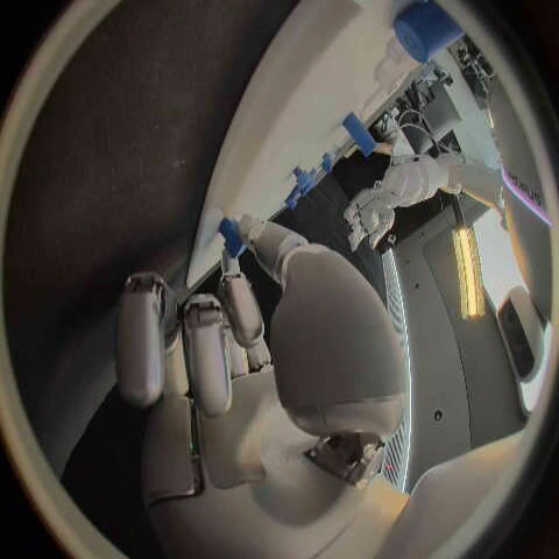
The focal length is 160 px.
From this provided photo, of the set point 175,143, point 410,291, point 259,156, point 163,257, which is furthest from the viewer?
point 410,291

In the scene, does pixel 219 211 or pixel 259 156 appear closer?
pixel 259 156

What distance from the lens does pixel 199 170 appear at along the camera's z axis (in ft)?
0.238

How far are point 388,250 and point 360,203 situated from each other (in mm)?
3286

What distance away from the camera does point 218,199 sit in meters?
0.094

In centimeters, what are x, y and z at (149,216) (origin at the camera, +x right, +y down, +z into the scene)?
(-6.3, -2.6, 6.2)

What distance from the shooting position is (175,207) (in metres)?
0.077

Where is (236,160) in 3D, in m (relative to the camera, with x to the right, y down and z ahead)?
(-0.020, -0.052, 0.075)

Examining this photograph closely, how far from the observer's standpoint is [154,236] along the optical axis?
76 mm

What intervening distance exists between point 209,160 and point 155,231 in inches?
1.74

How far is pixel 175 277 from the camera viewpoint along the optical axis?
0.455 ft

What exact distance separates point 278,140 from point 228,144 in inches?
1.07

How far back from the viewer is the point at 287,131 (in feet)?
0.233

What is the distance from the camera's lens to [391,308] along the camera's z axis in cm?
178.5

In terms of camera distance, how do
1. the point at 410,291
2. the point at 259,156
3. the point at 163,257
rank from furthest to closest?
the point at 410,291
the point at 163,257
the point at 259,156

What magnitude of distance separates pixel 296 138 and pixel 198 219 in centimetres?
8.4

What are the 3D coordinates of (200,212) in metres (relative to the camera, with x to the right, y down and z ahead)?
(-0.054, -0.039, 0.105)

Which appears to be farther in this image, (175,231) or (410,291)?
(410,291)

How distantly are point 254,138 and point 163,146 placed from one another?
0.137 feet

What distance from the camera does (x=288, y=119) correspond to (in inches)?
2.44

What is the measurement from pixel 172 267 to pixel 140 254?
5.0 cm

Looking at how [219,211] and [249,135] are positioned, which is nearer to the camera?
[249,135]

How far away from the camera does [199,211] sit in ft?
0.337
